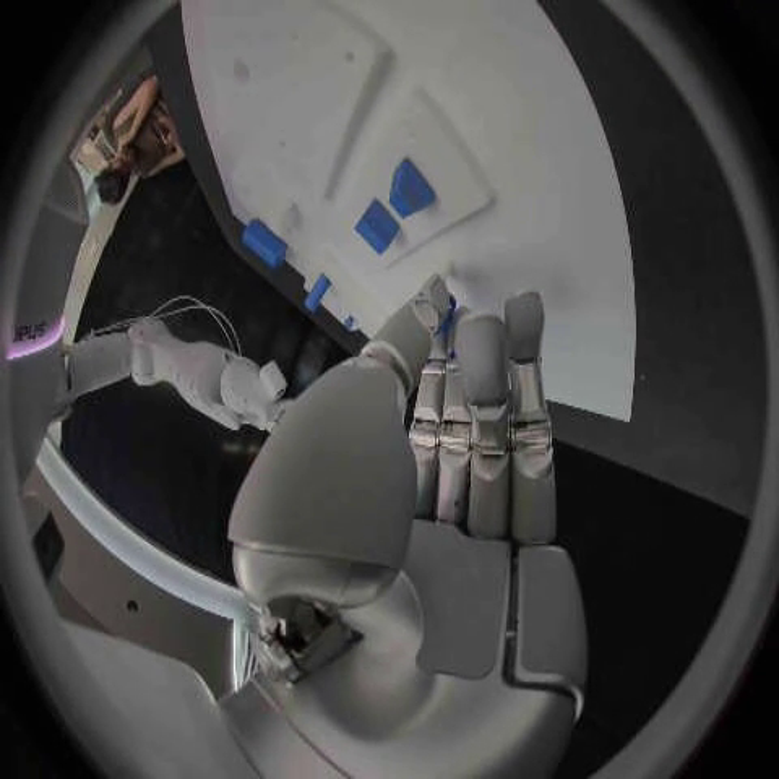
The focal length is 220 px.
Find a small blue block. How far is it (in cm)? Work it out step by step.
Pixel: (377, 226)
Edge pixels: (363, 212), (392, 241)
Size in the image = sqrt((392 - 363)^2 + (241 - 212)^2) = 41 px
Actual size ≈ 2.1 cm
Distance from the camera = focal length * actual size / size in the image = 220 * 2.1 / 41 = 11.3 cm
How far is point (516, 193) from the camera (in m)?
0.071
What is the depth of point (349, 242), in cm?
16.9
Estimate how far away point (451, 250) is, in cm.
12.0
